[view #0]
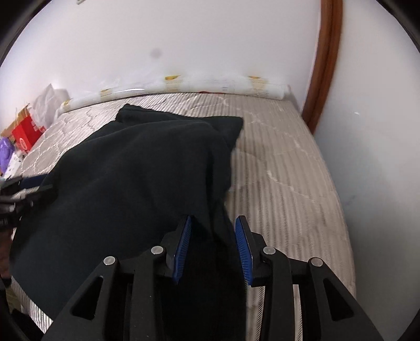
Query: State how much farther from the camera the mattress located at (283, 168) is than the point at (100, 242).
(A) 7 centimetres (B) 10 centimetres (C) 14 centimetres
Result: C
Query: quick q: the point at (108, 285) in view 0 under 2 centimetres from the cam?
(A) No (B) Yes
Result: A
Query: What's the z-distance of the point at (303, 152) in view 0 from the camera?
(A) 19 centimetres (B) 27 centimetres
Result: B
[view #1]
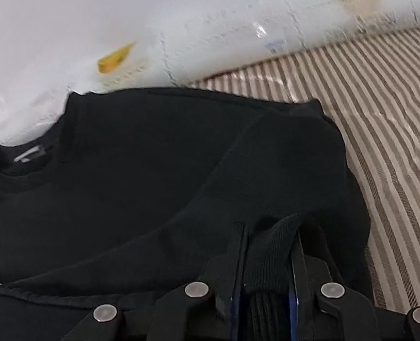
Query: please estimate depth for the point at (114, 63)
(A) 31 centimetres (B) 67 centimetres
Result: A
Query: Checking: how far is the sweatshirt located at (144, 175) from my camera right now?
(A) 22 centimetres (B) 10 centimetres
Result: A
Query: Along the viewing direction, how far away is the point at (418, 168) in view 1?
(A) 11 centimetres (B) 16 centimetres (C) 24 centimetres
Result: B
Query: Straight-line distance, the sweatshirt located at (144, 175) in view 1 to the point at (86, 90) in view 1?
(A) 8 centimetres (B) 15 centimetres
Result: B
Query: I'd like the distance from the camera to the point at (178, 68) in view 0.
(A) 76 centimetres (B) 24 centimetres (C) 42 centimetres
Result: C
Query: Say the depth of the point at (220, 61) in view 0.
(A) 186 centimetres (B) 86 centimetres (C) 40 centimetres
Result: C
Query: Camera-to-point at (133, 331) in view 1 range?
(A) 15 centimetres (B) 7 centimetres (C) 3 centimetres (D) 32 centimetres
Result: B
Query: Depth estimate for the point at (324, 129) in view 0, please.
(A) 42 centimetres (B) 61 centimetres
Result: A
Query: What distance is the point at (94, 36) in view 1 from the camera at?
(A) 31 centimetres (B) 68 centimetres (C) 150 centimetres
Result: A
